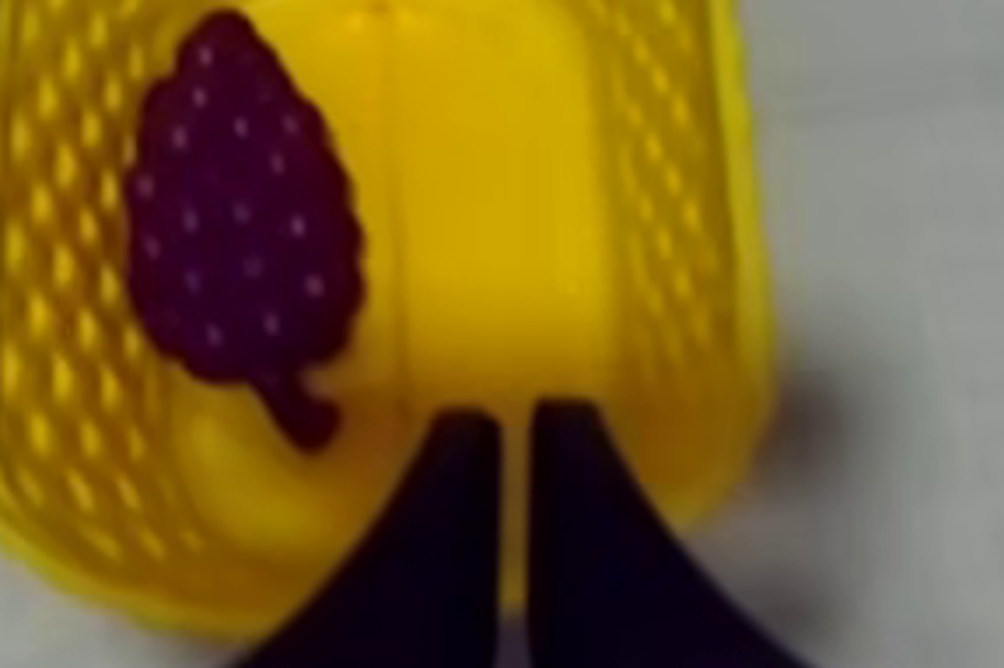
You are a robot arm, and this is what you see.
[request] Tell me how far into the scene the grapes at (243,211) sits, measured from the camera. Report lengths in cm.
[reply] 34.2 centimeters
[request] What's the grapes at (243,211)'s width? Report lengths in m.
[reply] 0.062 meters
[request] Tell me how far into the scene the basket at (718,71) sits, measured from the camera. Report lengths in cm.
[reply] 29.9 centimeters
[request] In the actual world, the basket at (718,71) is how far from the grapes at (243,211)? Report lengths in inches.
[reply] 5.1 inches
